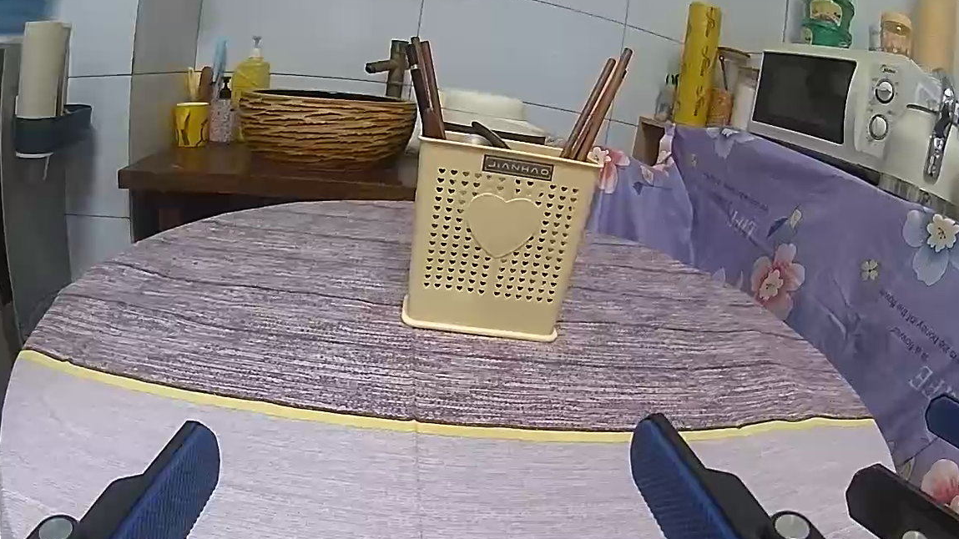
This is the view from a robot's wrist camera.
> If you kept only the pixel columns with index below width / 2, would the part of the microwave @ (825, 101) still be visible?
no
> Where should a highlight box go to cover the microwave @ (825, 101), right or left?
right
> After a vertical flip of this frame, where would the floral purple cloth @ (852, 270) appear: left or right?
right
